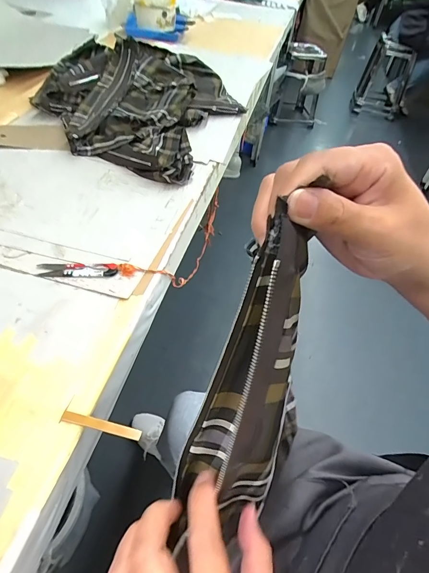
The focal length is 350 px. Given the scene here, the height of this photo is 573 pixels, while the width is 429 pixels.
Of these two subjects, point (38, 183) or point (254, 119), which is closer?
point (38, 183)

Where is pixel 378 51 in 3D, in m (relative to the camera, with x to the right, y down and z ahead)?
(1.021, -1.463, 2.199)

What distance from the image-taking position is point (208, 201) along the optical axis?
661 mm

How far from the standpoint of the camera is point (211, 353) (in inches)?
49.12

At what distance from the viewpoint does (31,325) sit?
16.08 inches

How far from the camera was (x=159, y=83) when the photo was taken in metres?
0.771

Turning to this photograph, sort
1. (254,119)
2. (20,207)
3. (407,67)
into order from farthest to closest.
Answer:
(407,67)
(254,119)
(20,207)

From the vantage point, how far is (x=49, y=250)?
1.623 ft

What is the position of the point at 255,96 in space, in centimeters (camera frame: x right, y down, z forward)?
(11.5, -54.1, 100.6)

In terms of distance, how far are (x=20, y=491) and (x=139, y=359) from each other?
867mm

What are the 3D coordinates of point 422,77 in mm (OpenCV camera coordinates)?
(1266, -1272, 2154)

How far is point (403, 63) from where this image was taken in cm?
216.9

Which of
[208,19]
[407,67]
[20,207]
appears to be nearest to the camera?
[20,207]

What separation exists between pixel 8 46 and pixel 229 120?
0.881 m

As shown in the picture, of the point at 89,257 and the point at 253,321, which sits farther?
the point at 89,257

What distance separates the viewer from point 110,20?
119.7cm

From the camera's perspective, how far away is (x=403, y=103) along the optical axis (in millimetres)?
2368

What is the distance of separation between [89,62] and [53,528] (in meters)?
0.843

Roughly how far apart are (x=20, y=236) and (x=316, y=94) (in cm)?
228.3

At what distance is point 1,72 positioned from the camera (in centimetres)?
83.9

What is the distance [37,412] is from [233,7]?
1.890 m

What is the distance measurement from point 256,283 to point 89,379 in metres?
0.257

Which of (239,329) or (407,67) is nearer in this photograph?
(239,329)
